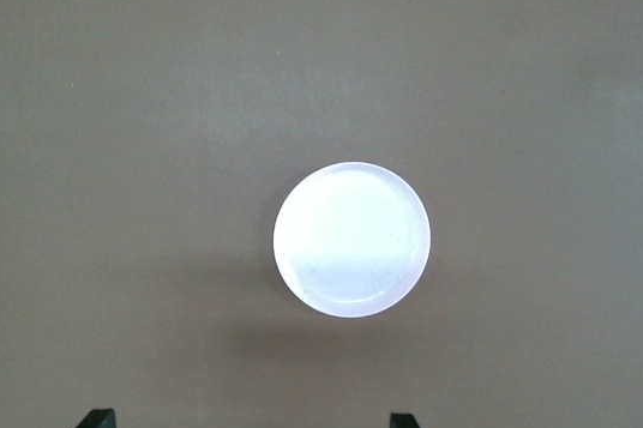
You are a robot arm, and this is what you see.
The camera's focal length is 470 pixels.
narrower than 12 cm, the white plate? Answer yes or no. no
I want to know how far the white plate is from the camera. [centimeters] 55.7 cm
